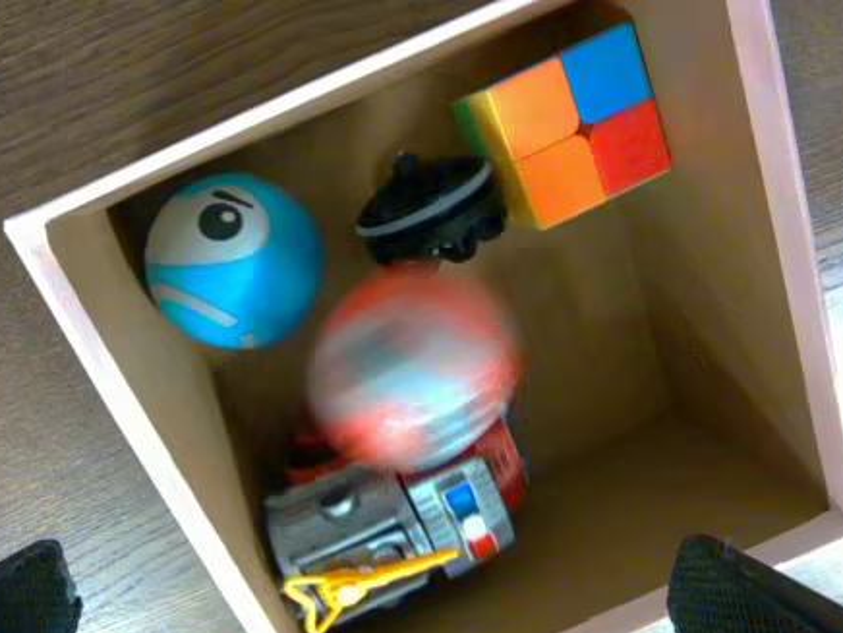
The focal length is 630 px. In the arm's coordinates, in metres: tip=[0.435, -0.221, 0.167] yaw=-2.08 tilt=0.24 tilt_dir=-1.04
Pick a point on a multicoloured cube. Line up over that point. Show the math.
Multicoloured cube: pixel (563, 124)
Spot straight below the gripper: (331, 361)
Offset right in the image ≈ 0.076 m
Offset up in the image ≈ 0.077 m
Image right, in the arm's axes = (cos(yaw), sin(yaw)) = (cos(-2.08), sin(-2.08)) = (-0.487, -0.873)
Image up, in the arm's axes = (-sin(yaw), cos(yaw)) = (0.873, -0.487)
Move = offset right * image right + offset up * image up = 0.076 * (-0.487, -0.873) + 0.077 * (0.873, -0.487) = (0.030, -0.104) m
Target = tip + move = (0.435, -0.221) + (0.030, -0.104) = (0.465, -0.325) m
Length of the move = sqrt(0.030^2 + (-0.104)^2) = 0.108 m
Lined up before the move (within 0.02 m)? 0.108 >= 0.02, so no
